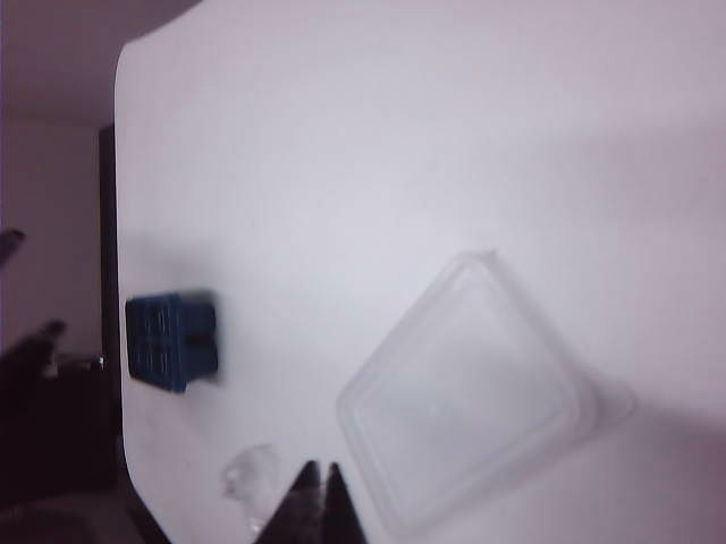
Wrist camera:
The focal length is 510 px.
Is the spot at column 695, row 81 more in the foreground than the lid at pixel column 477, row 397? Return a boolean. true
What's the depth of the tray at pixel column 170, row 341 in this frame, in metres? roughly 0.349 metres
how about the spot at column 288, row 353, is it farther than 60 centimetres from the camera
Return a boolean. false
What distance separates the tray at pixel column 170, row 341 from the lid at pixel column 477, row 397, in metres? roughly 0.237 metres
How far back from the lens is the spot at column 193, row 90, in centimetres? roughly 40.5 centimetres
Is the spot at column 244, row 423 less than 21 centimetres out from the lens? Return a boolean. false
